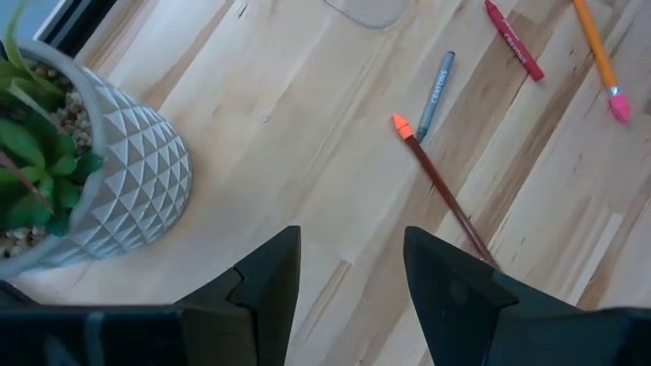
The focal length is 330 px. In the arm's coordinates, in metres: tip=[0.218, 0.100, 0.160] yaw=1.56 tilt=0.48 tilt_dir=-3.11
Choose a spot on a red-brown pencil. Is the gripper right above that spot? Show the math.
Red-brown pencil: pixel (441, 183)
Spot straight below the gripper: (345, 234)
Error right in the image: about 0.085 m
Error up in the image: about 0.044 m
Image right, in the arm's axes = (cos(yaw), sin(yaw)) = (cos(1.56), sin(1.56)) = (0.011, 1.000)
Image up, in the arm's axes = (-sin(yaw), cos(yaw)) = (-1.000, 0.011)
Move = error right * image right + error up * image up = 0.085 * (0.011, 1.000) + 0.044 * (-1.000, 0.011) = (-0.043, 0.085) m
Goal = tip + move = (0.218, 0.100) + (-0.043, 0.085) = (0.175, 0.185) m
Length of the move = sqrt((-0.043)^2 + 0.085^2) = 0.095 m
Lined up (within 0.02 m)? 0.095 >= 0.02, so no
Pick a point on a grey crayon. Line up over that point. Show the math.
Grey crayon: pixel (435, 92)
Spot straight below the gripper: (345, 234)
Error right in the image: about 0.082 m
Error up in the image: about 0.126 m
Image right, in the arm's axes = (cos(yaw), sin(yaw)) = (cos(1.56), sin(1.56)) = (0.011, 1.000)
Image up, in the arm's axes = (-sin(yaw), cos(yaw)) = (-1.000, 0.011)
Move = error right * image right + error up * image up = 0.082 * (0.011, 1.000) + 0.126 * (-1.000, 0.011) = (-0.125, 0.083) m
Goal = tip + move = (0.218, 0.100) + (-0.125, 0.083) = (0.093, 0.183) m
Length of the move = sqrt((-0.125)^2 + 0.083^2) = 0.150 m
Lined up before moving (within 0.02 m)? 0.150 >= 0.02, so no
